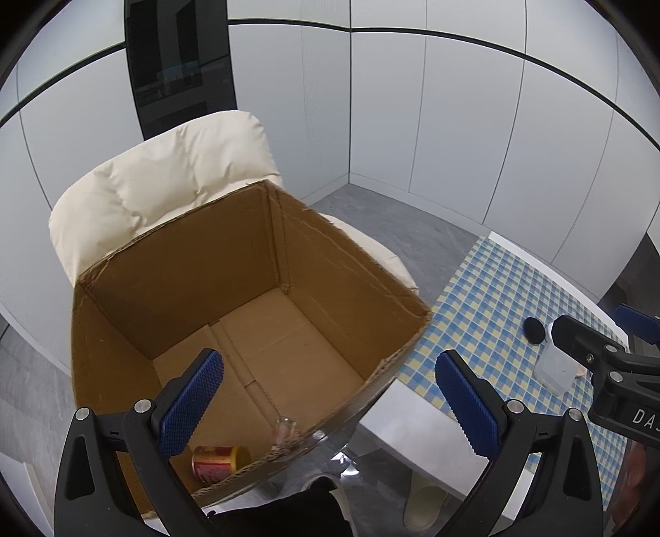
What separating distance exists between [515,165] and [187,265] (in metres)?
1.310

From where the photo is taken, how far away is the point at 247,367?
0.364 metres

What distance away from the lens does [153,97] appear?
1.581ft

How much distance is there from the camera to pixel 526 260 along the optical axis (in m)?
0.464

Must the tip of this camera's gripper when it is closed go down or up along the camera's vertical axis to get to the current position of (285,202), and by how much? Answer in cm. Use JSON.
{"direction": "up", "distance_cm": 13.2}

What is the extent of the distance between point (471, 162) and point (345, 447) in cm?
131.6

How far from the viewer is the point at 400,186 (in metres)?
1.390

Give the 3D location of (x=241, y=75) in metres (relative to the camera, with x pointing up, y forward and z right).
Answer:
(0.756, 0.673, -0.321)

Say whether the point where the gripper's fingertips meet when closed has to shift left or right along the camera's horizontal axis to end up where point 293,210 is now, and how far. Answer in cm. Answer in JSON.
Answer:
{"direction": "left", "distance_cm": 4.2}

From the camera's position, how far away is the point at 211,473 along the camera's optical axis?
20.9 cm

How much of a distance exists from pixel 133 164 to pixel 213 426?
49.1 cm

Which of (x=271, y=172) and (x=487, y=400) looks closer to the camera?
(x=487, y=400)

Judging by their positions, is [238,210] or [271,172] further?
[271,172]

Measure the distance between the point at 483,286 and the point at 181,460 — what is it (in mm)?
568

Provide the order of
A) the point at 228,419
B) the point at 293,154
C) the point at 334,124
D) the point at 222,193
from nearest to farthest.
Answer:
the point at 228,419 < the point at 222,193 < the point at 293,154 < the point at 334,124

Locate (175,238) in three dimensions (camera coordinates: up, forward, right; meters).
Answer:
(0.052, 0.274, -0.193)

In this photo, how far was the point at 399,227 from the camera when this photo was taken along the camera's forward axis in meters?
1.285

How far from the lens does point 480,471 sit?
0.687 feet

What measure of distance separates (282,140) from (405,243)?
0.767 meters

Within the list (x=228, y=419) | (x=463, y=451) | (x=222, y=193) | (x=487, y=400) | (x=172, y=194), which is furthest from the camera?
(x=222, y=193)

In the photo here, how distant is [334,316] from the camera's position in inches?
14.16

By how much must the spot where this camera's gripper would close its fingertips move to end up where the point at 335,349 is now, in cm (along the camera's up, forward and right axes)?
(-7.7, 26.1, 1.3)

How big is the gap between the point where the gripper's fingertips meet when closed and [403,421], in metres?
0.225

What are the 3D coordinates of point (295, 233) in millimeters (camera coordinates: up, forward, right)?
(62, 333, -44)

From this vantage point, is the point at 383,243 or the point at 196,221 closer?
the point at 196,221

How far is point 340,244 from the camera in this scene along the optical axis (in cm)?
25.7

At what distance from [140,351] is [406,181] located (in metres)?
1.452
